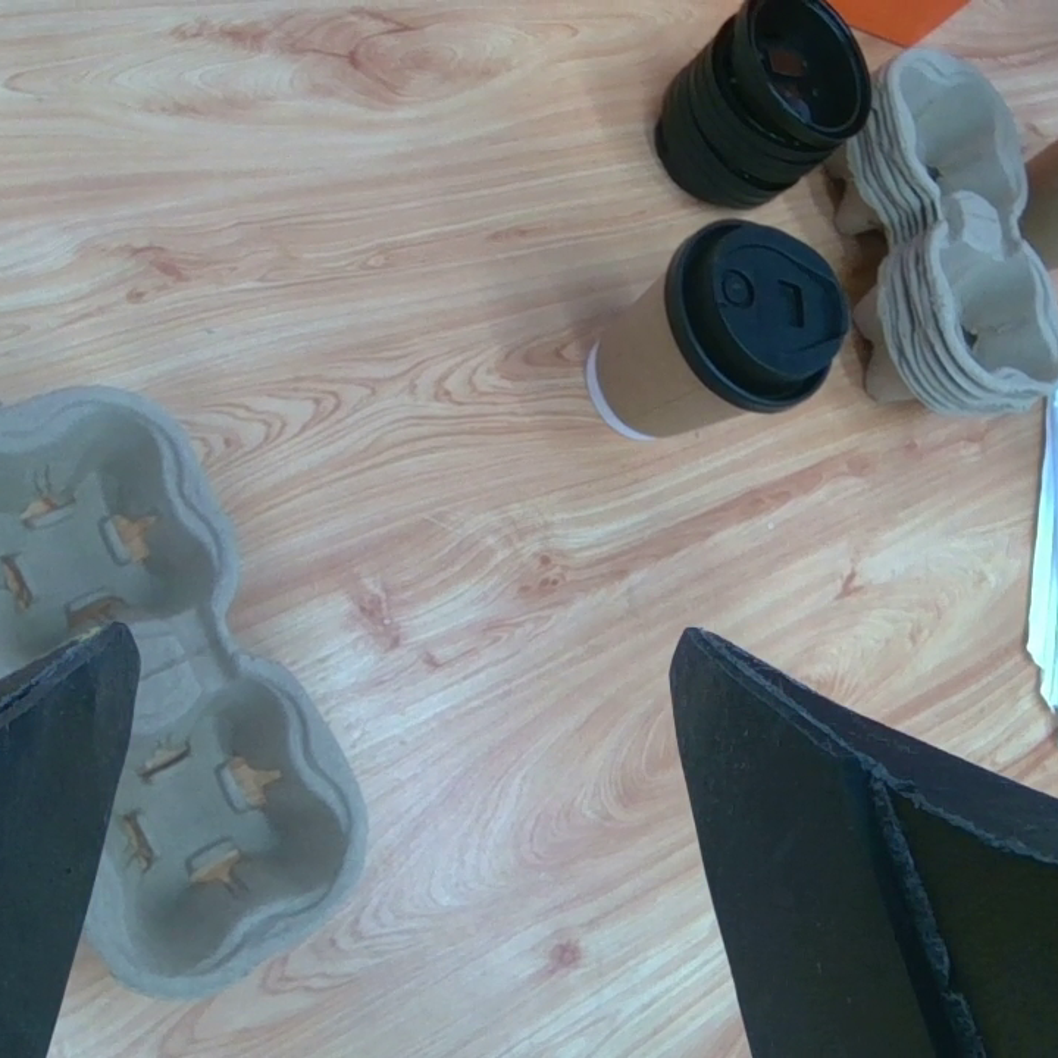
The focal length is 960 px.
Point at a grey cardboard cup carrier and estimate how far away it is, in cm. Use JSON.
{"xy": [65, 523], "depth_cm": 37.6}
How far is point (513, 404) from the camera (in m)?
0.472
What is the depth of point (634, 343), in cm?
44.3
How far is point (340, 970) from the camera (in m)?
0.381
